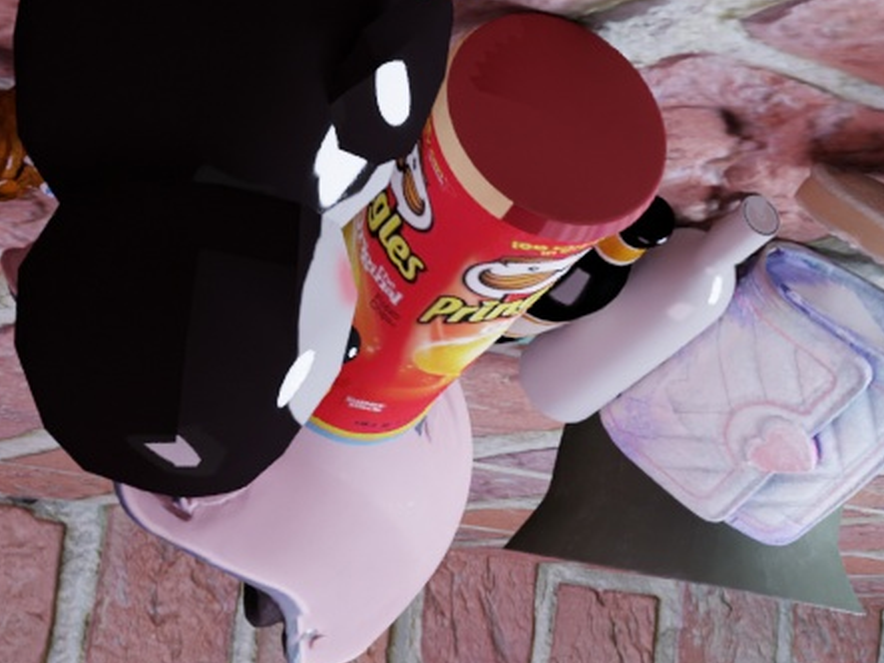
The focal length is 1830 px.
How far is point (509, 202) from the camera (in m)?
0.67
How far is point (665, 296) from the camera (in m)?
0.89
